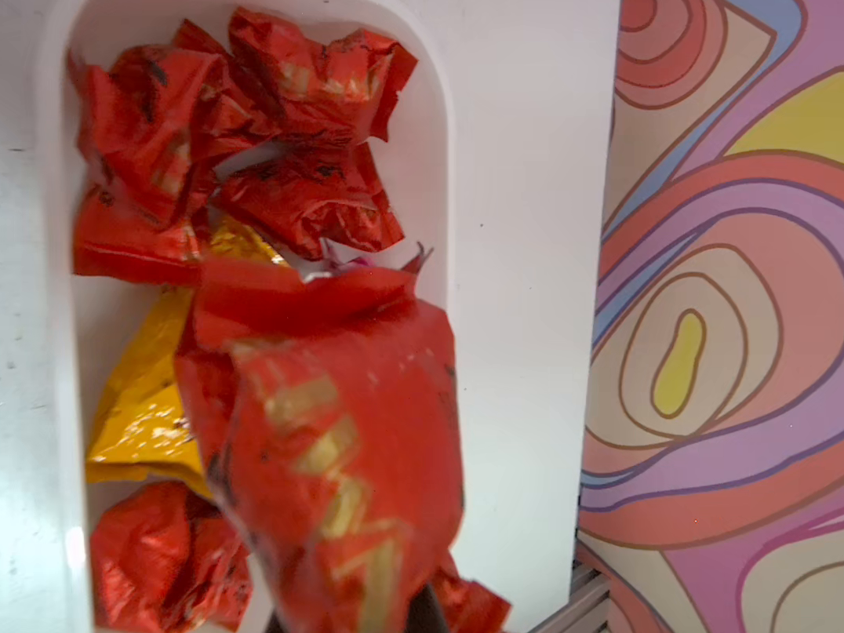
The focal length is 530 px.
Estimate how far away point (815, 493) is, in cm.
39.6
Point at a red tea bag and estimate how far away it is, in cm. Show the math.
Pixel: (308, 196)
Edge pixels: (300, 149), (315, 259)
Apparent size = √((315 - 300)² + (259 - 149)²) = 111 px
True size ≈ 4.7 cm
Depth = focal length × true size / apparent size = 530 × 4.7 / 111 = 22.4 cm
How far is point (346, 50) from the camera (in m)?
0.208
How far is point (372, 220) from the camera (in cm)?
24.5
